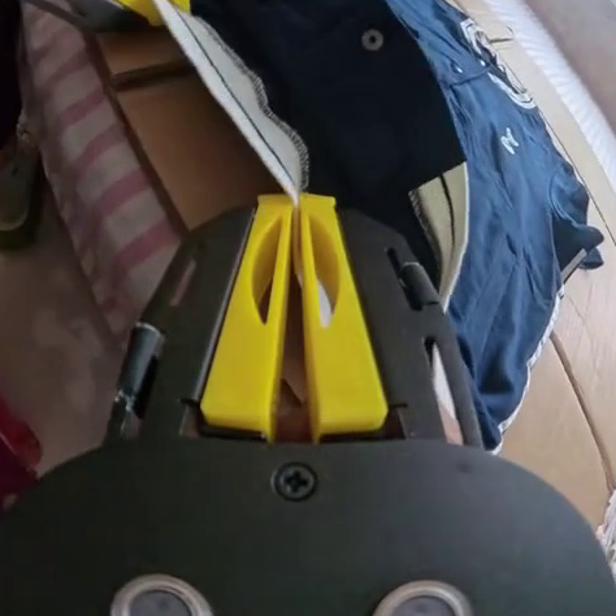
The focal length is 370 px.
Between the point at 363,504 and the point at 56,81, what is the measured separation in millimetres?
337

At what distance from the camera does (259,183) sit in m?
0.233

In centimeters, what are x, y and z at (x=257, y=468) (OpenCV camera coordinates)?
(-0.7, 2.5, 5.5)

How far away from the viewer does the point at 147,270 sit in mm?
236

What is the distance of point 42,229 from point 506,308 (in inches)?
35.47

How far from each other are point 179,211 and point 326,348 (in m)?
0.169

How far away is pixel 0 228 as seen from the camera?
60.3cm

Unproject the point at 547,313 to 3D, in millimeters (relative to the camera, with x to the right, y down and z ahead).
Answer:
(272, 22, 375)

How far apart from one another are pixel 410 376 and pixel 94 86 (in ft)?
0.914

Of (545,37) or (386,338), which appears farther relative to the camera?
(545,37)

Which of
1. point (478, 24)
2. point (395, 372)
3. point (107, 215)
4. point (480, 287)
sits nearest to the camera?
point (395, 372)

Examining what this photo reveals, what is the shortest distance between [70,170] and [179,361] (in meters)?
0.255

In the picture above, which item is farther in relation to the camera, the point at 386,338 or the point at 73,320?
the point at 73,320

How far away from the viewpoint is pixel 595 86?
4.864 feet

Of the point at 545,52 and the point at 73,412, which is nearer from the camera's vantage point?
the point at 73,412

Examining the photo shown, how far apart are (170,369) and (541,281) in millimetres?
440

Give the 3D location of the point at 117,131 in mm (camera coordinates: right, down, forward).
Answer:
(-134, -115, 211)

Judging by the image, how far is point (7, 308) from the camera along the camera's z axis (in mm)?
648

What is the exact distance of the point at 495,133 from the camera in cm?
43.3

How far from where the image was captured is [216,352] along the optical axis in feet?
0.247

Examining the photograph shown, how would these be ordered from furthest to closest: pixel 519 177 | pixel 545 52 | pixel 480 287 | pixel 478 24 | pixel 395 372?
pixel 545 52 > pixel 478 24 > pixel 519 177 > pixel 480 287 > pixel 395 372

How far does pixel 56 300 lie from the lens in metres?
0.709

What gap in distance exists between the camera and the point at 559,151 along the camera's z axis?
594 mm
